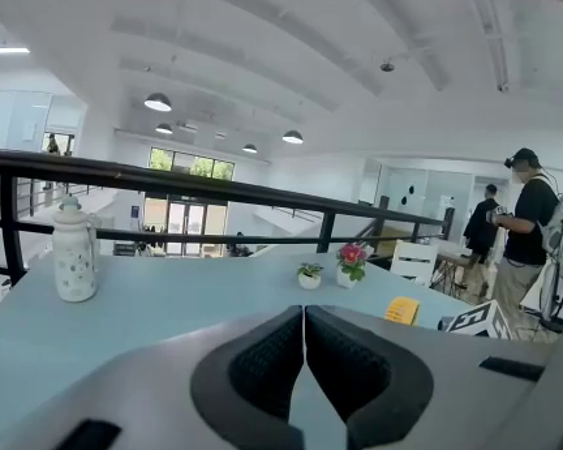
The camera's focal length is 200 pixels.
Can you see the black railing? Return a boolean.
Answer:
true
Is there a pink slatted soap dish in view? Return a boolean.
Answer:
false
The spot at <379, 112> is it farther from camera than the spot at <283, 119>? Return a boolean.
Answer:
false
